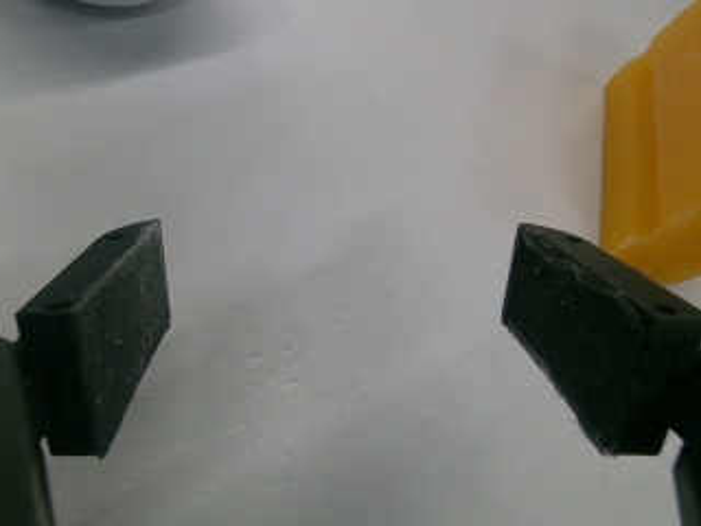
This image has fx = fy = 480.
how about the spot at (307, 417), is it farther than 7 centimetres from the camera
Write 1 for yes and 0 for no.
1
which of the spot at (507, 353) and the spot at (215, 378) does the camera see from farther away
the spot at (507, 353)
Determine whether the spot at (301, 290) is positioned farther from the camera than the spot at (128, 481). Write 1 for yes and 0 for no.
1
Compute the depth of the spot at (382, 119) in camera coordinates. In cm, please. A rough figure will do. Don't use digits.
eighteen centimetres
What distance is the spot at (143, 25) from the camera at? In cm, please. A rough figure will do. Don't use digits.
seventeen centimetres
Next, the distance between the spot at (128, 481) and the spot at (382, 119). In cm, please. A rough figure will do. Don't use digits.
fifteen centimetres
